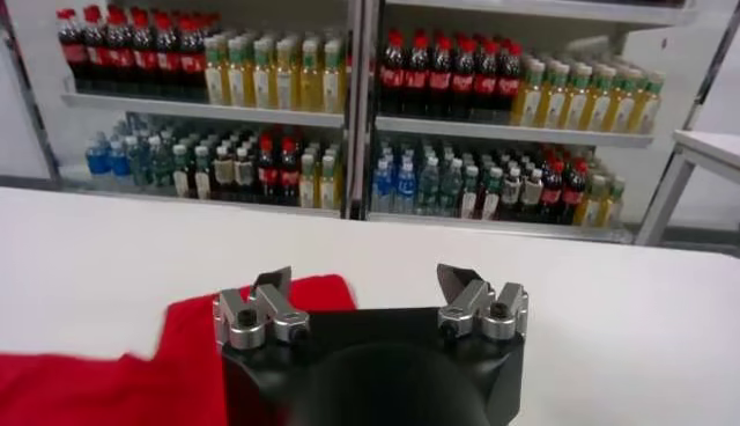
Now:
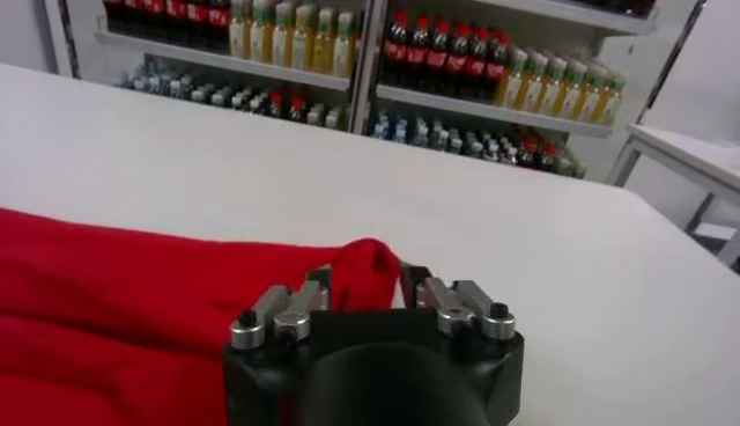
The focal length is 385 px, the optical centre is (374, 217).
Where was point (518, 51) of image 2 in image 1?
[533, 61]
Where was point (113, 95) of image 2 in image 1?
[16, 202]
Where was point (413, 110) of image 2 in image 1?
[419, 137]
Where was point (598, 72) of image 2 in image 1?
[629, 74]
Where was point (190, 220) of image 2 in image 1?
out of view
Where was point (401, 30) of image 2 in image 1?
[397, 53]
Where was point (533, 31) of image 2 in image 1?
[545, 35]
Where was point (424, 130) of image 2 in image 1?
[434, 160]
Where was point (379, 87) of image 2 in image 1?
[378, 119]
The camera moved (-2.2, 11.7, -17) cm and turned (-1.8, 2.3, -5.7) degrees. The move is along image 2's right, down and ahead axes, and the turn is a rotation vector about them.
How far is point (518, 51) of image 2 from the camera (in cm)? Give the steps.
Match in image 1: (533, 61)
Lens distortion: small
Corrected for the turn = (533, 61) rotated by (1.8, -2.3, 5.7) degrees = (532, 65)
Parallax in x = 532 - 518 = 14 px
Pixels from centre = 532 - 374 = 158 px
Depth = (focal length · move right - pixels from centre · move ahead) / parallax = (385 · (-2.2) - 158 · (-17)) / 14 = (-847 - (-2686)) / 14 = 1839 / 14 = 131.4 cm
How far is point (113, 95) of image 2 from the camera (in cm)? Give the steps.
Match in image 1: (16, 202)
Lens distortion: small
Corrected for the turn = (16, 202) rotated by (1.8, -2.3, 5.7) degrees = (-11, 151)
Parallax in x = -11 - 113 = -124 px
Pixels from centre = -11 - 374 = -385 px
Depth = (focal length · move right - pixels from centre · move ahead) / parallax = (385 · (-2.2) - (-385) · (-17)) / (-124) = (-847 - 6545) / (-124) = -7392 / (-124) = 59.6 cm
